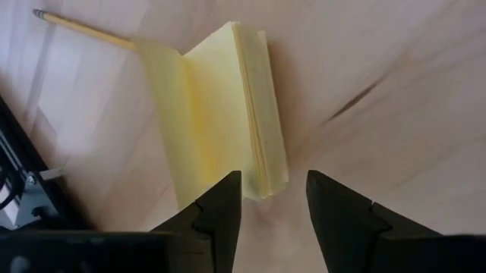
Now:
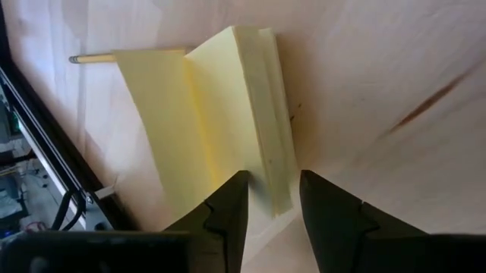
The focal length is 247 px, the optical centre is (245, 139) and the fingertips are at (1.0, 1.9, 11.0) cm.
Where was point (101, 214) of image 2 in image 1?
[44, 197]
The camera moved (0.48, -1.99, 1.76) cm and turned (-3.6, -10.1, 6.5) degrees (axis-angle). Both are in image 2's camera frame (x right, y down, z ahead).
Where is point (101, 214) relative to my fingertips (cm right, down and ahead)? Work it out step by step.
In image 1: (44, 197)
Lens distortion: small
With the camera's turn undone = (44, 197) rotated by (3.6, 10.1, -6.5) degrees = (116, 193)
Shift in y = 193 - 214 = -21 px
Pixels from centre = 193 - 139 = 54 px
Depth = (focal length * move down - pixels from centre * move ahead) / shift = (247 * (-1.99) - 54 * 1.76) / (-21) = (-491.53 - 95.04) / (-21) = -586.57 / (-21) = 27.9 cm
Right of the camera ≈ -16.4 cm
Down from the camera ≈ 8.6 cm
From the fingertips = (right, down, depth) - fingertips = (-16.4, 8.6, 27.9) - (1.0, 1.9, 11.0) = (-17.4, 6.7, 16.9) cm
Is that point where the fingertips would close? no
